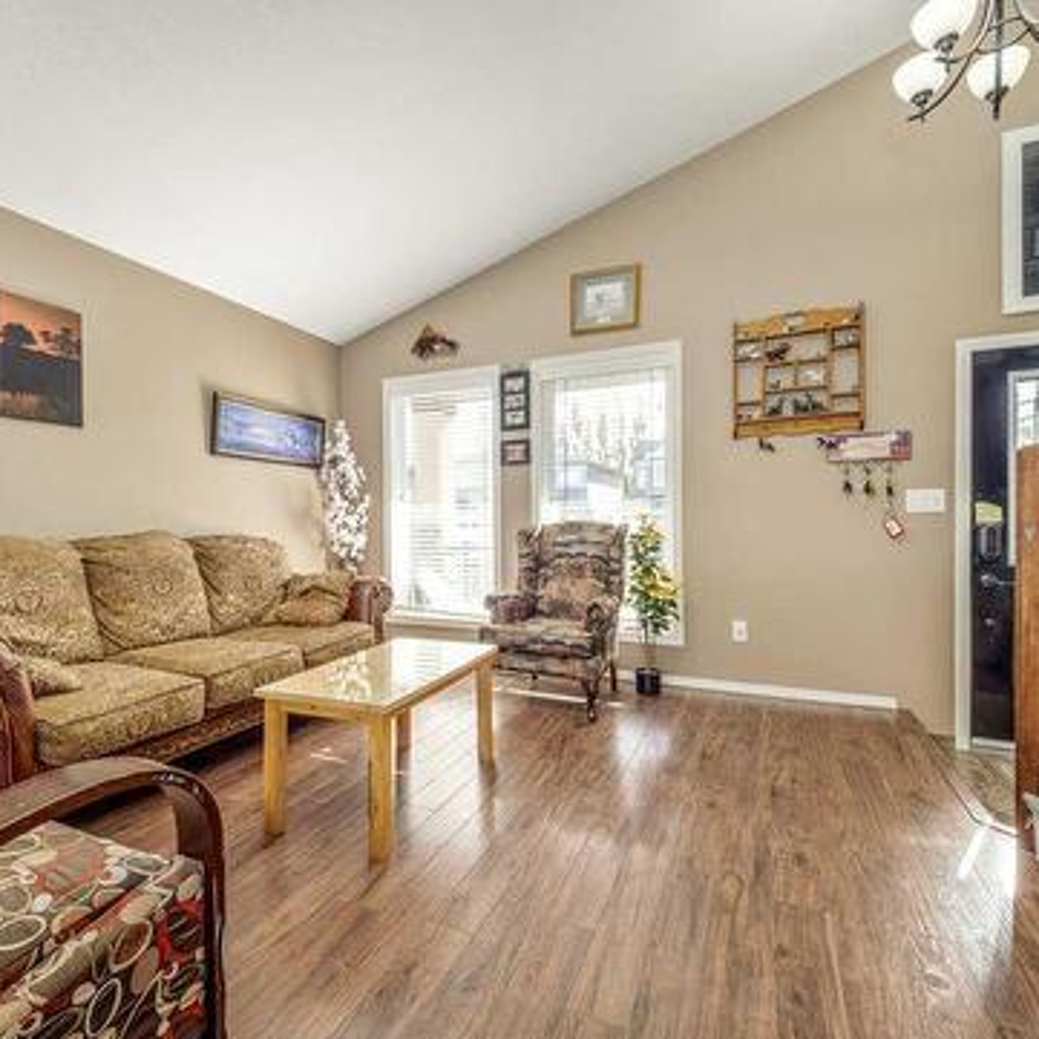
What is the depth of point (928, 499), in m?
3.342
